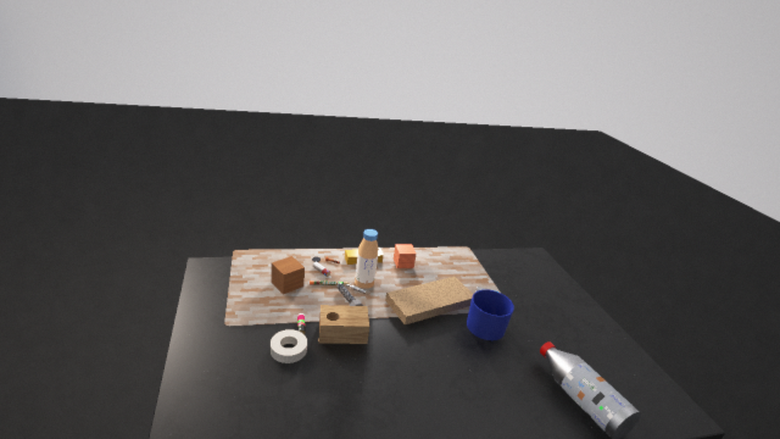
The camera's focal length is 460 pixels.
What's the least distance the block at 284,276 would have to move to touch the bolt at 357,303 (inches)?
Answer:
2.9
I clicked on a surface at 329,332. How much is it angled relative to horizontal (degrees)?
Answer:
89
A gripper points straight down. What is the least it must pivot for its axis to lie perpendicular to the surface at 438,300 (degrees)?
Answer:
2
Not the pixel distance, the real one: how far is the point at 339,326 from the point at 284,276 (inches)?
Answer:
7.3
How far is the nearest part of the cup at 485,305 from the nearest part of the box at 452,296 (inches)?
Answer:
1.0
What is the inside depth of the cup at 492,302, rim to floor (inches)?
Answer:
2.5
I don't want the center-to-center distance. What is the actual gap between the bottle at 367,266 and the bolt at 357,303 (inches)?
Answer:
1.5
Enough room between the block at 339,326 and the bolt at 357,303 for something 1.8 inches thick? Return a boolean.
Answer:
False
